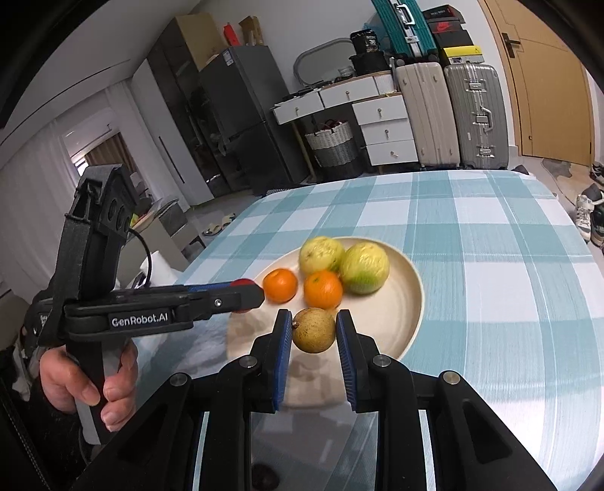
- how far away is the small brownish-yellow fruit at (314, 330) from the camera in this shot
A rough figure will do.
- 5 inches.
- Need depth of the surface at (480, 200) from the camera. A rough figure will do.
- 11 inches.
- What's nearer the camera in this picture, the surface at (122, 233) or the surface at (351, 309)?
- The surface at (122, 233).
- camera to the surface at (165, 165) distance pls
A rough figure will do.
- 103 inches.
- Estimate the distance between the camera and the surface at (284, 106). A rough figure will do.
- 57 inches.
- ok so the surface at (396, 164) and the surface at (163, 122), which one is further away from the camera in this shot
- The surface at (163, 122).
